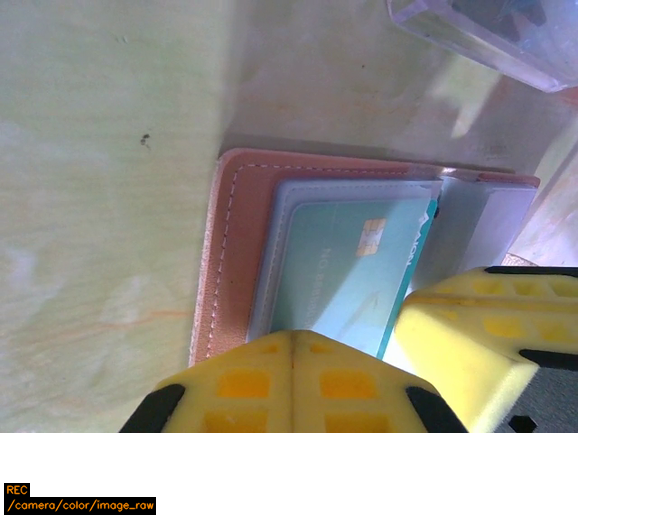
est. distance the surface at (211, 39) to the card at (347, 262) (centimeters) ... 6.3
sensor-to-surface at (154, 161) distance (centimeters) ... 6.3
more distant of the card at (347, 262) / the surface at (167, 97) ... card at (347, 262)
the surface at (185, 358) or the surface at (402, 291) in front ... surface at (185, 358)
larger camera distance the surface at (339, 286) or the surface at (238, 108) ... surface at (339, 286)
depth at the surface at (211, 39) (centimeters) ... 6.0
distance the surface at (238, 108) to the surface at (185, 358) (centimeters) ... 6.2
